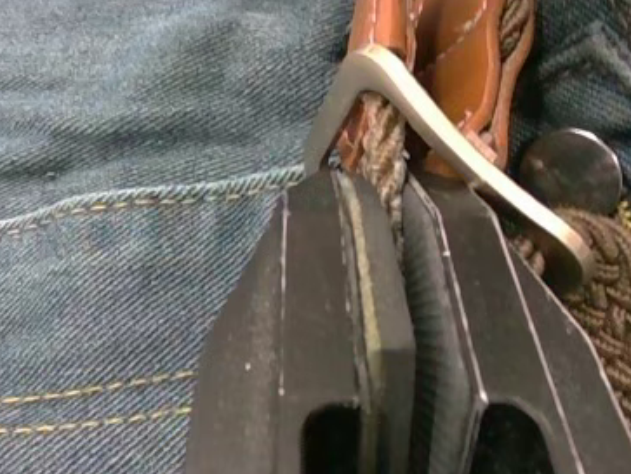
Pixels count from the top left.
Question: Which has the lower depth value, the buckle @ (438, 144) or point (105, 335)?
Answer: the buckle @ (438, 144)

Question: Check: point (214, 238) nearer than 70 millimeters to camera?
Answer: no

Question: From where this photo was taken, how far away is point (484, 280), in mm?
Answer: 67 millimeters

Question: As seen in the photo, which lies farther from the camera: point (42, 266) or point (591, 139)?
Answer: point (42, 266)

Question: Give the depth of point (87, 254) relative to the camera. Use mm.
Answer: 114 millimeters

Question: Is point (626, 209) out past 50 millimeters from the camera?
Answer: yes

